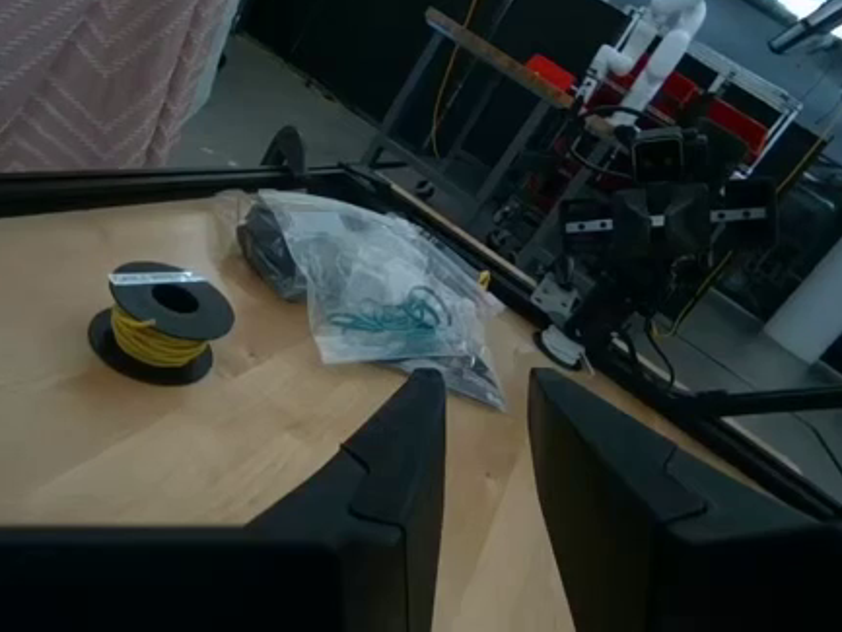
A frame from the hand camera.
Along the line the hand is pointing, how far ahead of the fingertips does the black round disc at [154, 376] lie? Answer in a sentence. The forward distance from the fingertips along the gripper's axis to the black round disc at [154, 376] is 19.5 cm.
Left or right: which way must the jaws travel to line up with the black round disc at [154, 376]? Answer in a sentence. With the gripper as reference, the black round disc at [154, 376] sits to the left.
